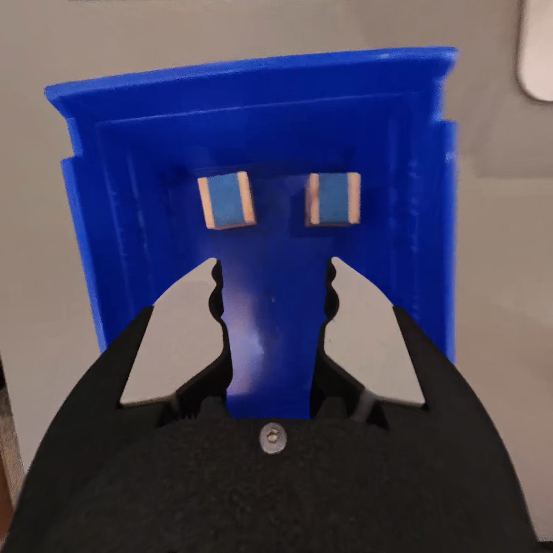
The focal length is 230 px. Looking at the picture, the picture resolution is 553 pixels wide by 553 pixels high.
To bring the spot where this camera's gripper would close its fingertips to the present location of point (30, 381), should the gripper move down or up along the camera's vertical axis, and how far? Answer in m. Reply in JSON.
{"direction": "down", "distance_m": 0.123}

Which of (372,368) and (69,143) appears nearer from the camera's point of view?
(372,368)

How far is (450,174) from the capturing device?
12.6 centimetres

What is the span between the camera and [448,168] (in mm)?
126

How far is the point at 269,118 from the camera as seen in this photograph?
6.20 inches

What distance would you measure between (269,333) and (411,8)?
12.77 inches

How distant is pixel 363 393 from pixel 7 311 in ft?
1.145

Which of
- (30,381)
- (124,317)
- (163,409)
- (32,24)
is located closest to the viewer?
(163,409)

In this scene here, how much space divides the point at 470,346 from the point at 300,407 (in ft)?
0.632

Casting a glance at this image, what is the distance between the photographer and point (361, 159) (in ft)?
0.695

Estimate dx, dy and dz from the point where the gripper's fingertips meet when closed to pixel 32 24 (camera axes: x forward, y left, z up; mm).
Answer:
(62, 215, 213)

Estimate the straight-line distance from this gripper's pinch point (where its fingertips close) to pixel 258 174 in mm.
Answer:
119

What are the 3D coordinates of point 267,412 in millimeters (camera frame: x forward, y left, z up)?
(256, 10, -150)

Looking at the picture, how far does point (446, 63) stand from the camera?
4.73 inches

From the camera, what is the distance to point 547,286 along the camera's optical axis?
0.237 m

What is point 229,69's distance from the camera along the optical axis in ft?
0.389

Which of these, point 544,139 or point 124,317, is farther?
point 544,139

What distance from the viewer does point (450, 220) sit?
129 millimetres

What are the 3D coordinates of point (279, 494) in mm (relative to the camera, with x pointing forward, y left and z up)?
(42, 0, -39)

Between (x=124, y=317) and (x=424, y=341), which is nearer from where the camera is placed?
(x=424, y=341)

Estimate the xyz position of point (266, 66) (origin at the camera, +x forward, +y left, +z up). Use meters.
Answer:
(0.119, 0.005, 0.107)

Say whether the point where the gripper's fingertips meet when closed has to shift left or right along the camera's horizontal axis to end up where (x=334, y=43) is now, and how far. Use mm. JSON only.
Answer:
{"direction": "right", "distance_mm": 53}

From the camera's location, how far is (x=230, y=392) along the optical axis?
25.2 centimetres

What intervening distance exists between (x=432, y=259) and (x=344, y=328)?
99 millimetres

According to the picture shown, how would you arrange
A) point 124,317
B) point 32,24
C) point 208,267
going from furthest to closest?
1. point 32,24
2. point 124,317
3. point 208,267

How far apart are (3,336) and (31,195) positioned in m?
0.151

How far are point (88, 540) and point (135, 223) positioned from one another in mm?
173
